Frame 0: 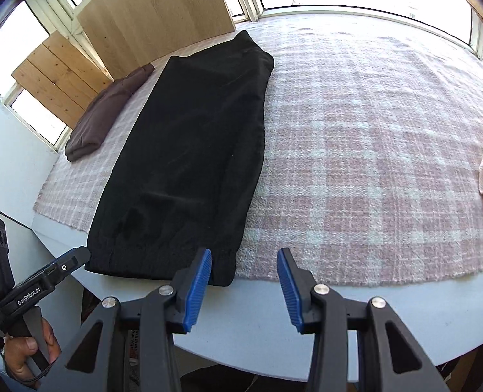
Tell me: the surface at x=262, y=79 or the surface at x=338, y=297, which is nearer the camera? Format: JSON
{"value": "surface at x=338, y=297"}

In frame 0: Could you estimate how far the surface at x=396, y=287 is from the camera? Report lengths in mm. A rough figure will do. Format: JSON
{"value_mm": 99}

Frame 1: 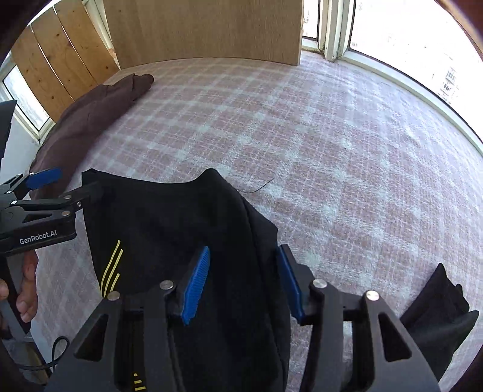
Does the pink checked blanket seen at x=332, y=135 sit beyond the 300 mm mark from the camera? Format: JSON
{"value": false}

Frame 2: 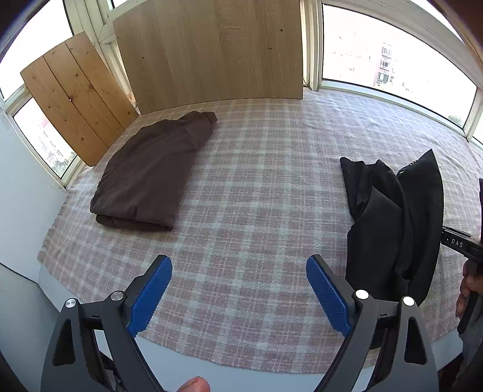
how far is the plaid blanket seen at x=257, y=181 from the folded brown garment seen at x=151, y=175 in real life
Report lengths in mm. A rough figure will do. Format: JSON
{"value_mm": 173}

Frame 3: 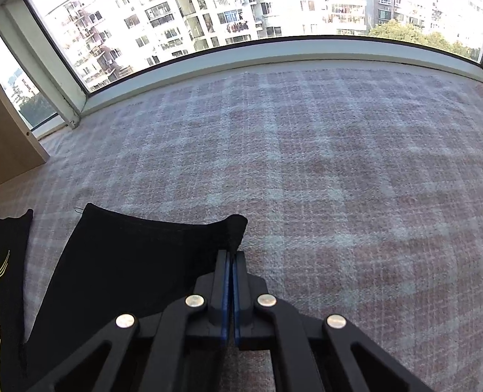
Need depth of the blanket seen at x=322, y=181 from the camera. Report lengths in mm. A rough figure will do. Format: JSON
{"value_mm": 219}

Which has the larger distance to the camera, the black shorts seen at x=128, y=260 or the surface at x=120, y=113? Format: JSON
{"value": "surface at x=120, y=113"}

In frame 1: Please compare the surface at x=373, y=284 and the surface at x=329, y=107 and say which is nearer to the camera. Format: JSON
{"value": "surface at x=373, y=284"}

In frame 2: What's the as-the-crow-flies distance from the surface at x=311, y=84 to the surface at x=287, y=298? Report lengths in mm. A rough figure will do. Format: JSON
{"value_mm": 583}

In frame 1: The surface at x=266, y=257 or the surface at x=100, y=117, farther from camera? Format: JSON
{"value": "surface at x=100, y=117"}

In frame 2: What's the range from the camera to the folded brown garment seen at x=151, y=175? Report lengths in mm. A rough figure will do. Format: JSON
{"value_mm": 278}

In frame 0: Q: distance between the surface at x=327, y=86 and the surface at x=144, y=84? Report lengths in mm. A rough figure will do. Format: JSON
{"value_mm": 445}

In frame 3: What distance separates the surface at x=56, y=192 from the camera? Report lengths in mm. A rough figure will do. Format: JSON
{"value_mm": 315}

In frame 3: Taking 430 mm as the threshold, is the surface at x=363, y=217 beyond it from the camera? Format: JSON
{"value": false}

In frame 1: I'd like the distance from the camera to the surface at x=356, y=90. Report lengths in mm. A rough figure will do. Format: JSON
{"value_mm": 206}

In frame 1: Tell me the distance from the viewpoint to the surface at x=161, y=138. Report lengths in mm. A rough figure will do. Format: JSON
{"value_mm": 189}

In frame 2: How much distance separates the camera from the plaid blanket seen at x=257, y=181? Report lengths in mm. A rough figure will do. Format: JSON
{"value_mm": 300}

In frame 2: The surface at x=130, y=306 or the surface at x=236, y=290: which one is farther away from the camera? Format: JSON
{"value": "surface at x=236, y=290"}

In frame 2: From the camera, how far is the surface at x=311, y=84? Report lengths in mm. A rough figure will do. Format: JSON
{"value_mm": 467}

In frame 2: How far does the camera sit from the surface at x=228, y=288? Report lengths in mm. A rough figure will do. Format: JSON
{"value_mm": 216}

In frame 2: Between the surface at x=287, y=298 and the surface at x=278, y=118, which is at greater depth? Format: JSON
{"value": "surface at x=278, y=118"}

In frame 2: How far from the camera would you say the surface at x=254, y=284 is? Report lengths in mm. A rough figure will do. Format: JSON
{"value_mm": 214}

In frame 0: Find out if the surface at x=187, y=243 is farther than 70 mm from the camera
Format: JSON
{"value": true}

